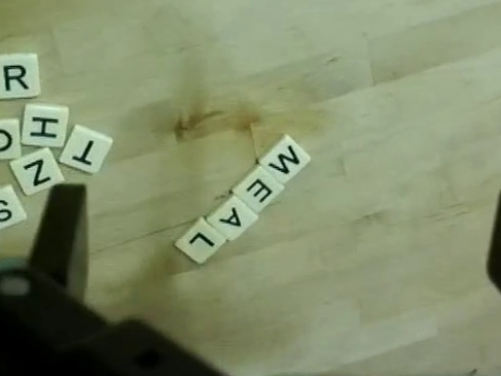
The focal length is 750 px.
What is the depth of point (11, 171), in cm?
33.2
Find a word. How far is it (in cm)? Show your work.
Location: (218, 228)
Opposite edges: (189, 256), (300, 148)
Size in the image = √((300 - 189)² + (256 - 148)²) = 155 px
True size ≈ 7.5 cm
Depth = focal length × true size / size in the image = 750 × 7.5 / 155 = 36.3 cm
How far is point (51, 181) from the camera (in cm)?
33.6
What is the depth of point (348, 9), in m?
0.331
